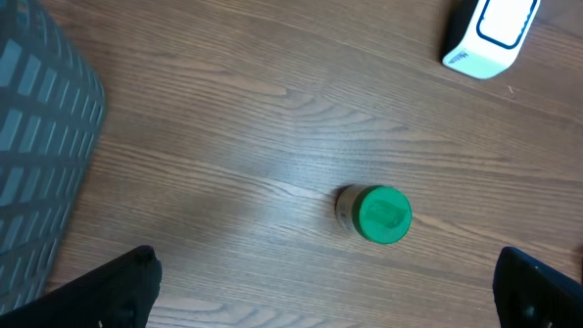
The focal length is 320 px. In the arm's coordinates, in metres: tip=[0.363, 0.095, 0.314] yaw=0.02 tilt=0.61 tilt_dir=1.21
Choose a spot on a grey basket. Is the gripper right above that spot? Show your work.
Grey basket: pixel (53, 108)
Spot straight below the gripper: (249, 203)
Gap right in the picture: about -0.156 m
Gap up in the picture: about 0.079 m
Picture right, in the arm's axes = (cos(yaw), sin(yaw)) = (cos(0.02), sin(0.02)) = (1.000, 0.020)
Picture up, in the arm's axes = (-sin(yaw), cos(yaw)) = (-0.020, 1.000)
Move = gap right * picture right + gap up * picture up = -0.156 * (1.000, 0.020) + 0.079 * (-0.020, 1.000) = (-0.158, 0.076) m
Goal = tip + move = (0.363, 0.095) + (-0.158, 0.076) = (0.205, 0.171) m
Distance to move = sqrt((-0.158)^2 + 0.076^2) = 0.175 m
Lined up (within 0.02 m)? 0.175 >= 0.02, so no
